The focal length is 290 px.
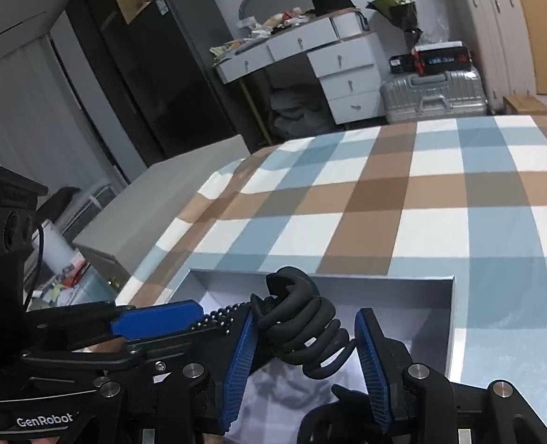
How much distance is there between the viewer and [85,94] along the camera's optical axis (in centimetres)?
235.6

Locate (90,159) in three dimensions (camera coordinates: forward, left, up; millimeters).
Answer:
(2874, 2175, 751)

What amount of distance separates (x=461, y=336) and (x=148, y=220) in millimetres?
435

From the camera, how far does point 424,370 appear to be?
0.221ft

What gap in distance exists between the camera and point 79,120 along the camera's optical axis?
8.499ft

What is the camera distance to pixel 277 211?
0.358 m

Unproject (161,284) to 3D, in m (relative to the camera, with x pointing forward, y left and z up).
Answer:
(0.343, 0.143, -0.077)

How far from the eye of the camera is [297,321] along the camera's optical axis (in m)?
0.100

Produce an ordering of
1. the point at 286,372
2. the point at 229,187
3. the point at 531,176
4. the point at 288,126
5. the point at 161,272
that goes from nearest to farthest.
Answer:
the point at 286,372 → the point at 531,176 → the point at 161,272 → the point at 229,187 → the point at 288,126

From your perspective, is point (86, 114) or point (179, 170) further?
point (86, 114)

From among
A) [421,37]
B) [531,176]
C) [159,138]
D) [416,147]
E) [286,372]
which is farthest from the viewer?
[159,138]

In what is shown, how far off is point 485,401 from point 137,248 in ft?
1.489

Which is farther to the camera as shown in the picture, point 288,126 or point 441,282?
point 288,126

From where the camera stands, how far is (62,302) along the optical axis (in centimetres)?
70.5

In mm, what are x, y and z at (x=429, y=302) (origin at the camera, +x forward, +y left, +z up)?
(124, -76, -39)

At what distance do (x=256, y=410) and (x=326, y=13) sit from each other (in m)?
1.667

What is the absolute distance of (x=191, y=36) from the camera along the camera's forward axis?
157.7 centimetres

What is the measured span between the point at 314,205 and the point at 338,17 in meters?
1.355

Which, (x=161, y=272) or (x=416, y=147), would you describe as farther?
(x=161, y=272)

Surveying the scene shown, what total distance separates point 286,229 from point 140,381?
0.255 metres

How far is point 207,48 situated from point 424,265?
2.019m

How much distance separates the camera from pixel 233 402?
7.3 centimetres

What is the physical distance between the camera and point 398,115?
1.153 m
